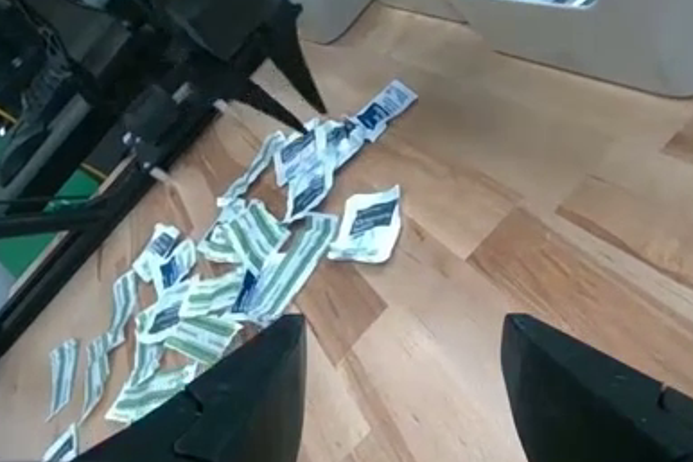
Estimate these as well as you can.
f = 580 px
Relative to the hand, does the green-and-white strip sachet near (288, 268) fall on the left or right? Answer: Easy: left.
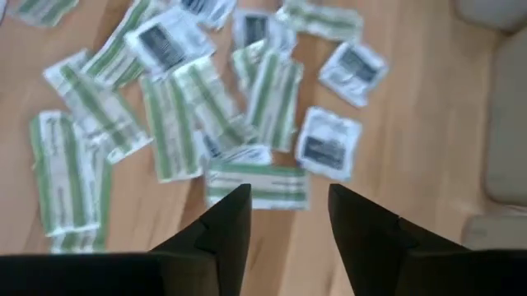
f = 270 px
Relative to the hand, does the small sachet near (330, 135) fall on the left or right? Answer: Easy: right.
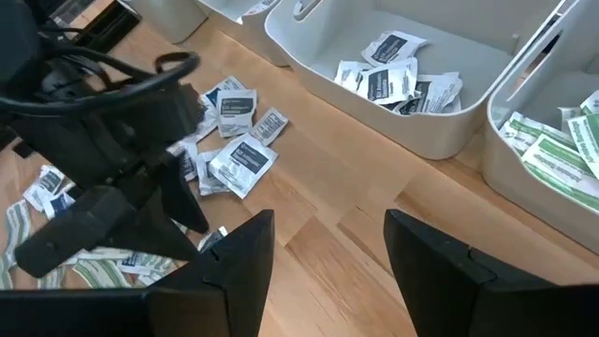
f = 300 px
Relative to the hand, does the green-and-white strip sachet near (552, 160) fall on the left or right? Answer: Easy: right.
